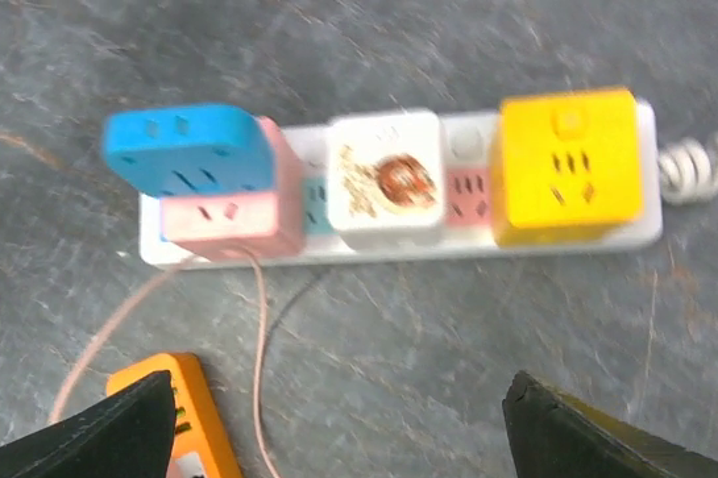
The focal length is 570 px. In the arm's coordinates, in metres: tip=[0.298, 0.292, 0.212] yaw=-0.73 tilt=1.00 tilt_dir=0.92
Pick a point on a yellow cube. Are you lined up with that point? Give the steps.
Yellow cube: pixel (564, 157)
Spot straight below the gripper: (384, 379)
Offset right in the picture ≈ 0.087 m
Offset up in the picture ≈ 0.101 m
Picture right, in the arm's axes = (cos(yaw), sin(yaw)) = (cos(-0.73), sin(-0.73)) = (0.745, -0.667)
Picture up, in the arm's axes = (-sin(yaw), cos(yaw)) = (0.667, 0.745)
Move = offset right × picture right + offset up × picture up = 0.087 × (0.745, -0.667) + 0.101 × (0.667, 0.745) = (0.132, 0.017) m
Goal = tip + move = (0.298, 0.292) + (0.132, 0.017) = (0.430, 0.309) m
Distance to move = √(0.132² + 0.017²) = 0.133 m
Lined up (within 0.02 m)? 0.133 ≥ 0.02, so no
